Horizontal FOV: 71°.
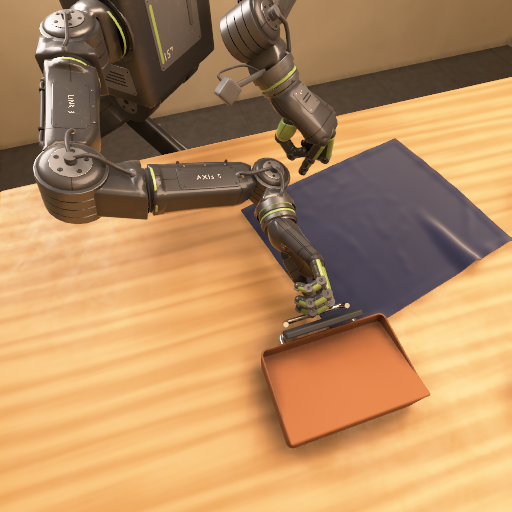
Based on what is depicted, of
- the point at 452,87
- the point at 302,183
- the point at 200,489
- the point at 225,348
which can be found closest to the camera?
the point at 200,489

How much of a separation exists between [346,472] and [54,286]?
56.9cm

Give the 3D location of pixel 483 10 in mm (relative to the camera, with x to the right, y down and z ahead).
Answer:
(1397, -1508, 2206)

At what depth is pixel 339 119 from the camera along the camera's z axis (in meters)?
0.894

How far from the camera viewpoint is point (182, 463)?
1.636 feet

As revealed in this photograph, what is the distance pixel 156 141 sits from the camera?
4.350ft

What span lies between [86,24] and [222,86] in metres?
0.346

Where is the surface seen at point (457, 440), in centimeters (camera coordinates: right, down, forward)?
(28.5, 26.1, 50.8)

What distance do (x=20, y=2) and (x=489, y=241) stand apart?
6.375 feet

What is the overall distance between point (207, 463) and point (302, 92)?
54.2cm

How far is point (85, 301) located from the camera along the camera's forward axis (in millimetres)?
635

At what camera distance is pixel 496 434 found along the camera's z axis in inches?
20.15

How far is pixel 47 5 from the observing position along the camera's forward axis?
153.7cm

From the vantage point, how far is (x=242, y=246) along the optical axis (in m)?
0.693

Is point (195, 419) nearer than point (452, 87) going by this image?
Yes

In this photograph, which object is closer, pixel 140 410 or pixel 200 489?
pixel 200 489

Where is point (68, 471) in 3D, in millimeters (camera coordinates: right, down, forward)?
(-259, 297, 496)

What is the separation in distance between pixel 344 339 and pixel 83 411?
1.336 ft

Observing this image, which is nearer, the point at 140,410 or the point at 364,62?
the point at 140,410

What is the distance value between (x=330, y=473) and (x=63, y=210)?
509mm

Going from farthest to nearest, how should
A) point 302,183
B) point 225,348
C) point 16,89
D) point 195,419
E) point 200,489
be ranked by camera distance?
point 16,89
point 302,183
point 225,348
point 195,419
point 200,489

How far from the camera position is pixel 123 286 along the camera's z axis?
650 mm

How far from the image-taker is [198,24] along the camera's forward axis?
0.836 m
